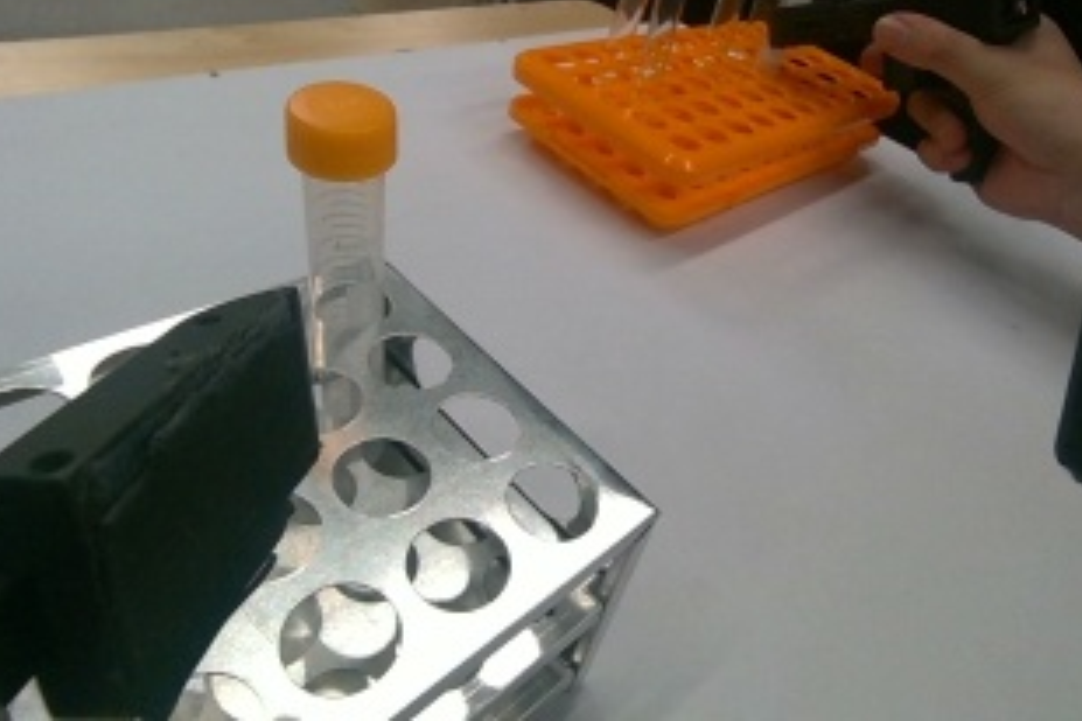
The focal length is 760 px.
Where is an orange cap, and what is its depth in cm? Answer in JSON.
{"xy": [341, 113], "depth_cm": 14.4}
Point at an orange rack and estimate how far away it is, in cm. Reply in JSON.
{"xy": [691, 134], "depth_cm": 37.0}
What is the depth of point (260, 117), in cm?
37.9
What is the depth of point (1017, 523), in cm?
28.4
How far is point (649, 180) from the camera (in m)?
0.380
